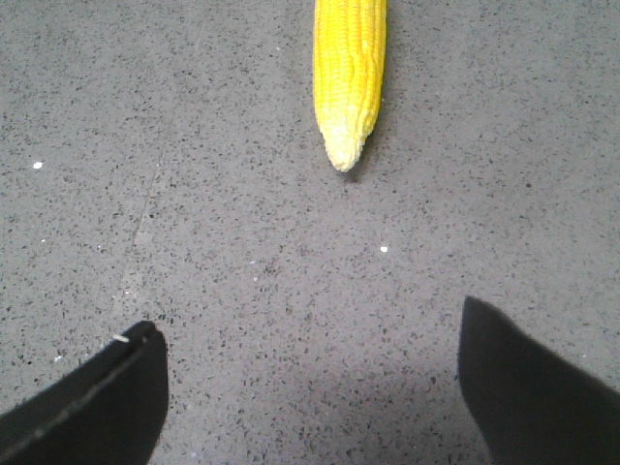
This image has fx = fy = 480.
Before approaching the corn seen at (350,26), the arm must first move 23 mm right and 80 mm up.
The fingertips would draw even with the corn seen at (350,26) after a forward move of 237 mm.
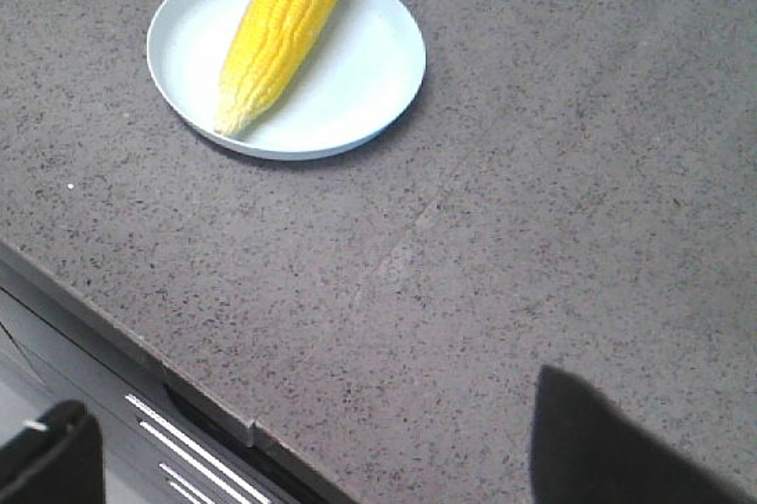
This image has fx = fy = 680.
Before approaching the plate seen at (361,74), the arm must first move 30 mm right and 25 mm up.
The fingertips would draw even with the plate seen at (361,74) after a forward move of 383 mm.
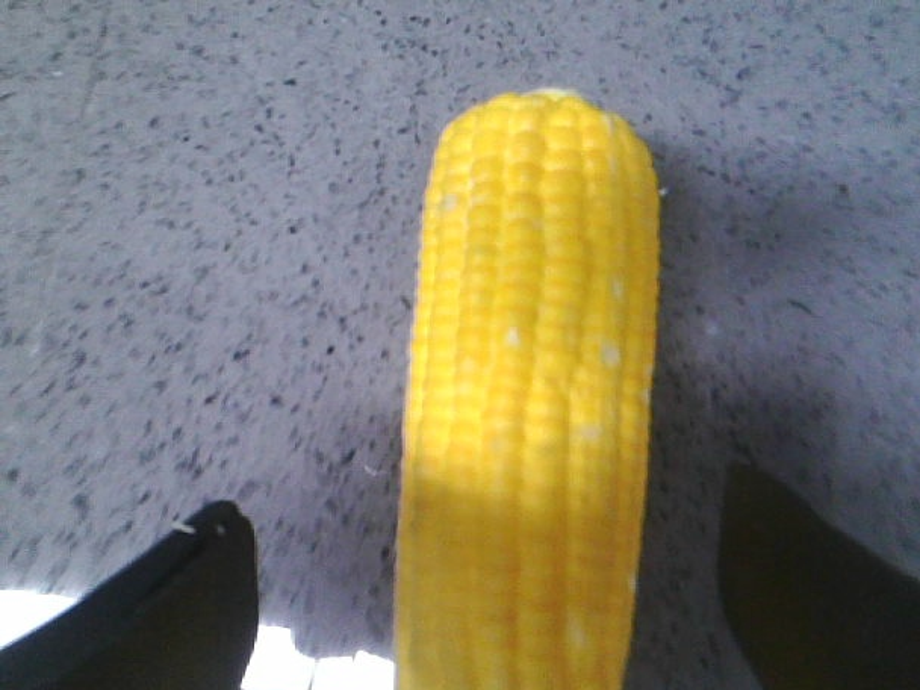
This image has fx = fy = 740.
Before approaching the corn seen at (533,347), the arm must first move 6 mm right and 24 mm up.
The fingertips would draw even with the corn seen at (533,347) after a forward move of 27 mm.
